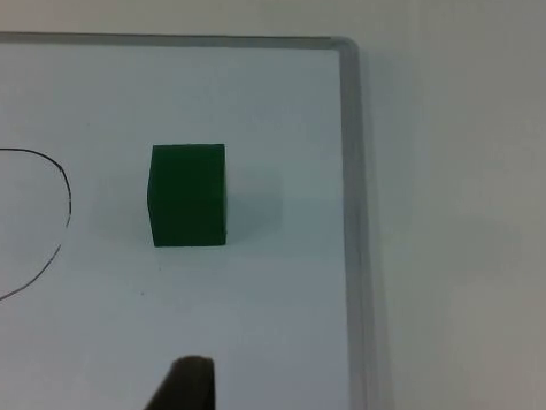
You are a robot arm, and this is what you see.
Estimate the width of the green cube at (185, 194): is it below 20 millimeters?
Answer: No
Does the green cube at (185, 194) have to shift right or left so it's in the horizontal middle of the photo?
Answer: Right
